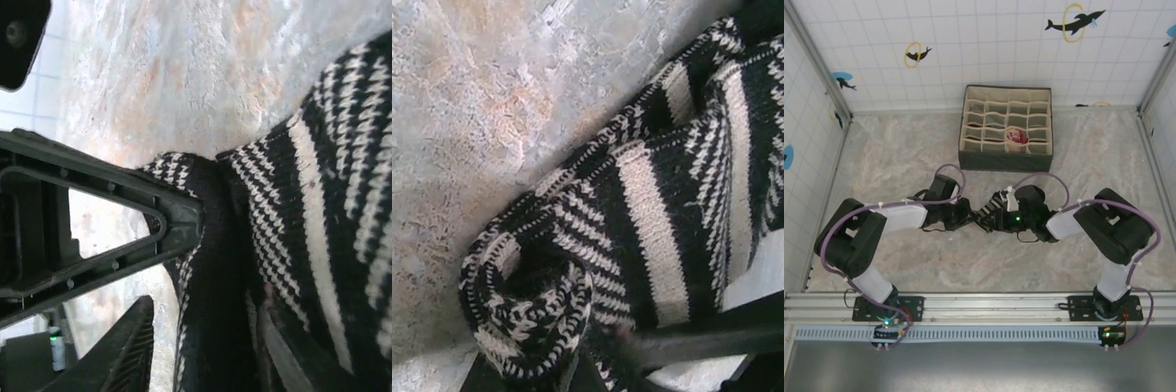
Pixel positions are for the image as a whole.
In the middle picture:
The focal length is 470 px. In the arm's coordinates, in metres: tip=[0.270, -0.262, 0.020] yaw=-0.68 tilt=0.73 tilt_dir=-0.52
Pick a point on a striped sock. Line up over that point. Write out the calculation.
Striped sock: pixel (680, 192)
Where the gripper would land: (491, 313)
Offset right in the picture ≈ 0.048 m
Offset up in the picture ≈ 0.021 m
Picture right, in the arm's axes = (cos(yaw), sin(yaw)) = (cos(-0.68), sin(-0.68)) = (0.778, -0.629)
Picture up, in the arm's axes = (-sin(yaw), cos(yaw)) = (0.629, 0.778)
Move = offset right * picture right + offset up * picture up = 0.048 * (0.778, -0.629) + 0.021 * (0.629, 0.778) = (0.051, -0.014) m
New position = tip + move = (0.270, -0.262) + (0.051, -0.014) = (0.321, -0.276) m
Length of the move = sqrt(0.051^2 + (-0.014)^2) = 0.053 m
Lined up already (within 0.02 m)? 0.053 >= 0.02, so no
